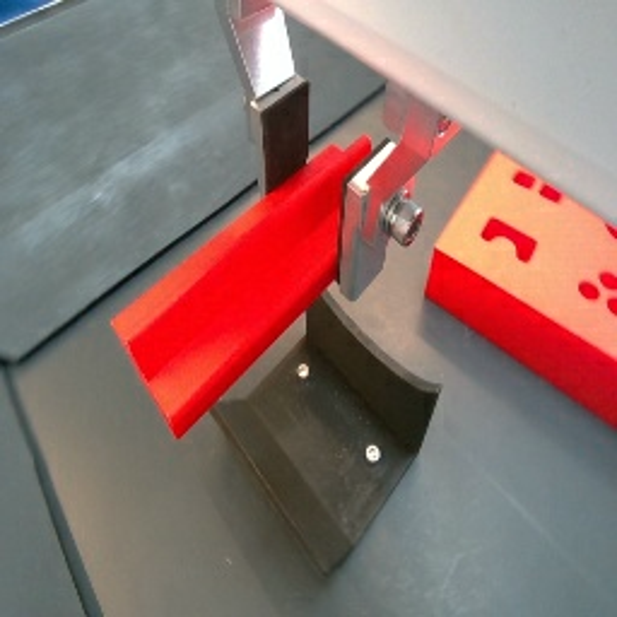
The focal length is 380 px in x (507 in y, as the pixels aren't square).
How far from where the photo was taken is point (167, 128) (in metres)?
0.41

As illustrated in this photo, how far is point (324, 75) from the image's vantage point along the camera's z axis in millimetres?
493

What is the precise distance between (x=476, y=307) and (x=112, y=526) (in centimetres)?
31.7

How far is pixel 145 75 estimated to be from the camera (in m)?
0.40

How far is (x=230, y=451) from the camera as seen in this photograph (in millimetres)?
296

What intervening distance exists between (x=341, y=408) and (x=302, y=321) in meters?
0.08

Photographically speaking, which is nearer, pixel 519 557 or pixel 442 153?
pixel 519 557

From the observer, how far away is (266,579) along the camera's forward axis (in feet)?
0.83

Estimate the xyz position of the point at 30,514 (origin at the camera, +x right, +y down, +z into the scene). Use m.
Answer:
(-0.194, 0.110, 0.266)

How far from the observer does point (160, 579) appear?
25.6 centimetres

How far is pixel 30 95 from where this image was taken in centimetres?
35.4

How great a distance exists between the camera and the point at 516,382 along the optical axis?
1.017ft

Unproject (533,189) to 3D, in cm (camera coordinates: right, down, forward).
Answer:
(21.6, -8.3, 34.7)

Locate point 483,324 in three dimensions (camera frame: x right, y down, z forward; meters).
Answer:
(0.158, 0.010, 0.325)

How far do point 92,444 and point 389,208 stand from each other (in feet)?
0.95

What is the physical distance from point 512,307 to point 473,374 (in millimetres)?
52

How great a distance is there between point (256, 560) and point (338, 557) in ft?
0.20

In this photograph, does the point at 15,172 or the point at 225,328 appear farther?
the point at 15,172

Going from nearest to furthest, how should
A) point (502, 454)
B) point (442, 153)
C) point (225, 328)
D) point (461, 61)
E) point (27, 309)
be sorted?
point (461, 61)
point (225, 328)
point (502, 454)
point (27, 309)
point (442, 153)

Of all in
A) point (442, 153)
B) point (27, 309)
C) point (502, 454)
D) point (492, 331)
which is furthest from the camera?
point (442, 153)

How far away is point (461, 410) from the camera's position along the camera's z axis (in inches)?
11.85

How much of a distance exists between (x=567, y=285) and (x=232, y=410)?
27.0 cm

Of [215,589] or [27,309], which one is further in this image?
[27,309]
